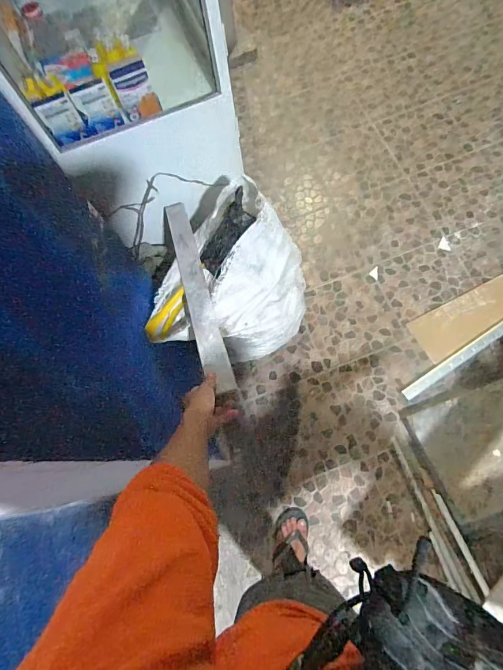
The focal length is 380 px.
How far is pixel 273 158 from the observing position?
69.00 inches

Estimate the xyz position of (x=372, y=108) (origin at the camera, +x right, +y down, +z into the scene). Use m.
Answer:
(0.569, -1.069, 1.774)

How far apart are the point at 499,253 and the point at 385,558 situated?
1176 mm

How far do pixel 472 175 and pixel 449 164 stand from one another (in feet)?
0.365

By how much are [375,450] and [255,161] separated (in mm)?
1363

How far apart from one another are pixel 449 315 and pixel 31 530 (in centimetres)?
137.0

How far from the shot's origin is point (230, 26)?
5.929 ft

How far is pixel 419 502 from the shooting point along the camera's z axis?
121.3cm

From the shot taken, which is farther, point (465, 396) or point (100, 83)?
point (465, 396)

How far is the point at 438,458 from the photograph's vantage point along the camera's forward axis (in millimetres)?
1230

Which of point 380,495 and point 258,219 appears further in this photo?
point 380,495

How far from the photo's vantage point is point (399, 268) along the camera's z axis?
1485 mm

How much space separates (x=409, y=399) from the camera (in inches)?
52.08

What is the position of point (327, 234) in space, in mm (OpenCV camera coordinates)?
(328, -430, 1619)

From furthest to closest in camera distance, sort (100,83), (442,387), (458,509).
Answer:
1. (442,387)
2. (458,509)
3. (100,83)

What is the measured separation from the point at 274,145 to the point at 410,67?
757mm

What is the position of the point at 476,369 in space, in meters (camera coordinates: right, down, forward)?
(0.782, 0.119, 1.309)

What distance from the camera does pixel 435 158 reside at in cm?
162.3

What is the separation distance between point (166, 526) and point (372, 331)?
1.224 metres

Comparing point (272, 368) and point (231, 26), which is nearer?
point (272, 368)

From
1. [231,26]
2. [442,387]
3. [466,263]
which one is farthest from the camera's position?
[231,26]

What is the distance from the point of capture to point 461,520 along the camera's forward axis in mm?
1172

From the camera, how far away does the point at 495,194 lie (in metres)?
1.488
